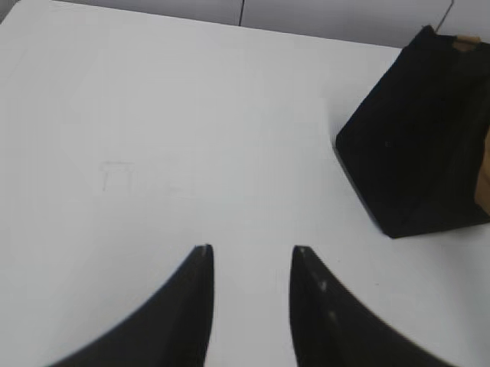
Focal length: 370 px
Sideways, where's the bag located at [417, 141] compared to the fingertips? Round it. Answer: right: 15 centimetres
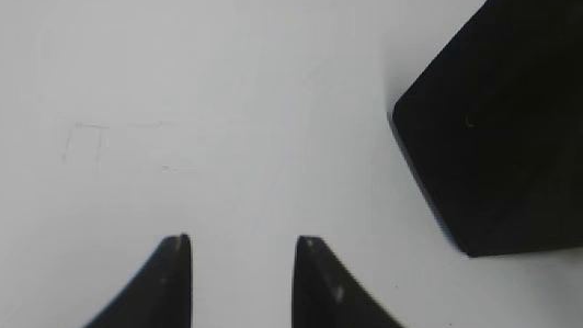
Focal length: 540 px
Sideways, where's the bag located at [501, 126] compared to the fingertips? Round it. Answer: right: 17 centimetres
